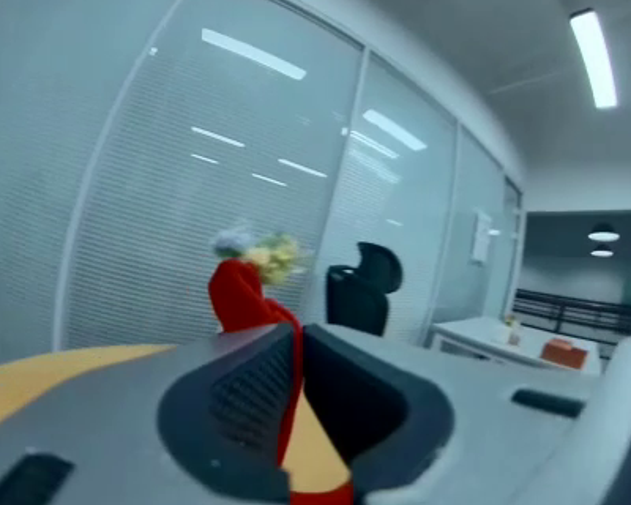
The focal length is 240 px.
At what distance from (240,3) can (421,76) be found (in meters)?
1.417

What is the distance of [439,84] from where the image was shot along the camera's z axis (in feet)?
5.150

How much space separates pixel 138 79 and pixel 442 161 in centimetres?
199.7

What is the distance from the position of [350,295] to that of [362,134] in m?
0.893

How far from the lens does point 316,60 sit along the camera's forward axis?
1.025 m

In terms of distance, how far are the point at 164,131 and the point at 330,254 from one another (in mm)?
966

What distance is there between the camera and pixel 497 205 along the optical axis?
226.3cm

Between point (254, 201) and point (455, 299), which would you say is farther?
point (455, 299)

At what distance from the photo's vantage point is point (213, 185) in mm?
911

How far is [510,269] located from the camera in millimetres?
2721

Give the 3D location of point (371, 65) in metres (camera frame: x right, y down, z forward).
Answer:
(0.383, -1.173, 1.208)

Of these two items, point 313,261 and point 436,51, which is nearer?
point 313,261

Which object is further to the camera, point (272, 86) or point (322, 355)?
point (272, 86)

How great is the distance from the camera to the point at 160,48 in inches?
26.06

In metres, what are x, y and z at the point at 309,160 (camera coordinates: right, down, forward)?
(-0.024, -0.452, 1.103)

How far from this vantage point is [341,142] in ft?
3.860

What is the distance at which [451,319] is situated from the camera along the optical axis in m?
1.971

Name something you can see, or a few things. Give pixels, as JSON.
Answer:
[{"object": "red sleeve", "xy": [248, 300]}]
